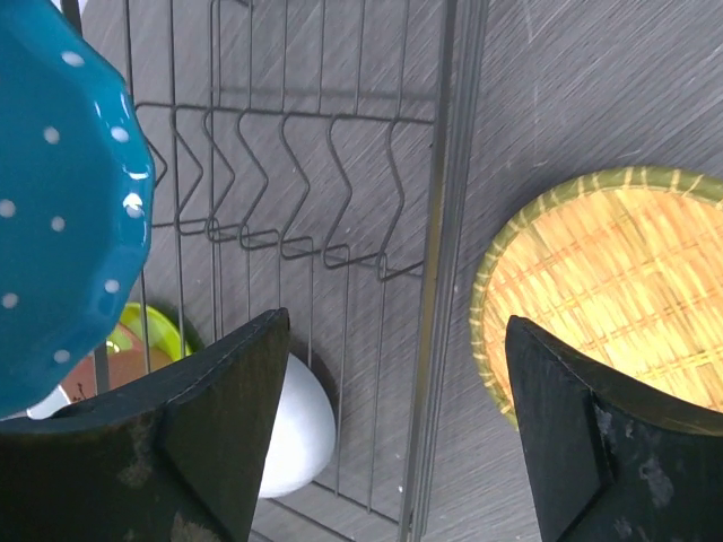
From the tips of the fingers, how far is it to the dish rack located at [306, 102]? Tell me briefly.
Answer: Close to 25.4 centimetres.
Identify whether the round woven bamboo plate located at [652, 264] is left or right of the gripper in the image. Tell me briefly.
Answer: Confirmed: right.
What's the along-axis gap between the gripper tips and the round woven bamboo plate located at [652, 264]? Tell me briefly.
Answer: Something like 8.4 centimetres.
